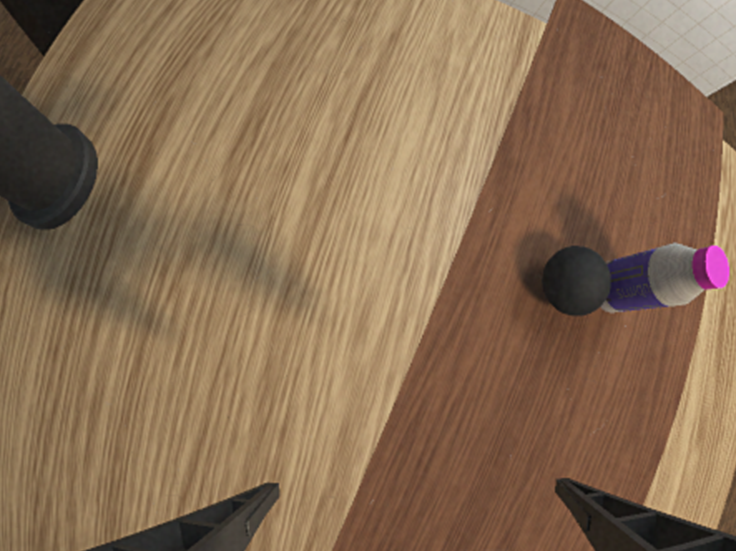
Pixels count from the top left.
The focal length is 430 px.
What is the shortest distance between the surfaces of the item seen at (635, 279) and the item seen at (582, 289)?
0.008 m.
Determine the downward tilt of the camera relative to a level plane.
79 degrees.
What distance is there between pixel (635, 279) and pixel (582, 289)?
0.050 m.
